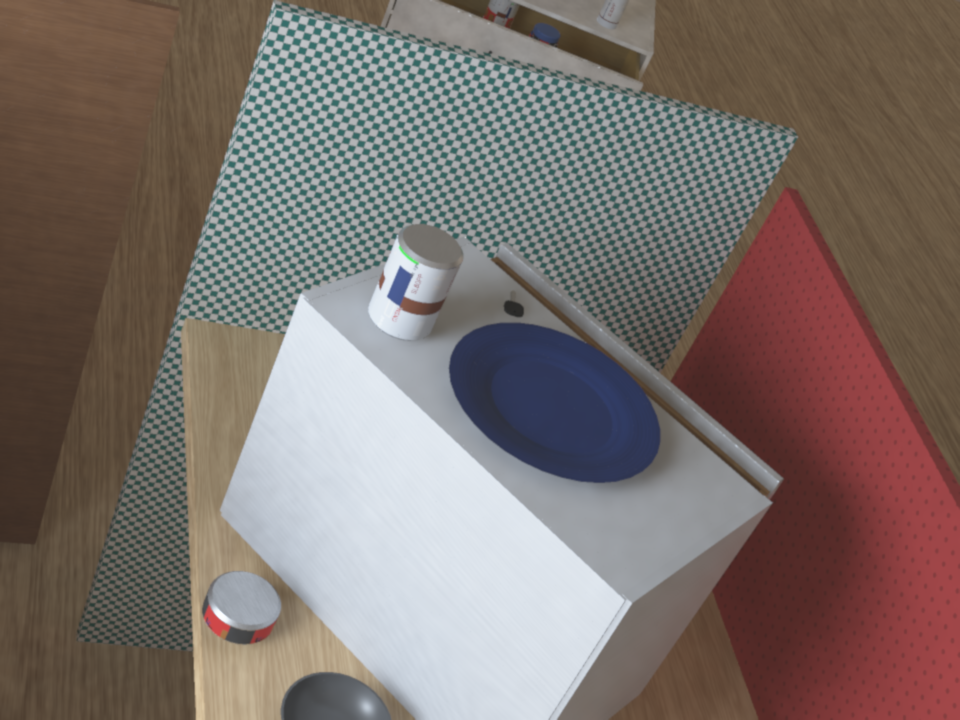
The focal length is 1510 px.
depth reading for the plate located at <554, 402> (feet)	5.4
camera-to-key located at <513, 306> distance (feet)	5.8
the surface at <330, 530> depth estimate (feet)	5.6
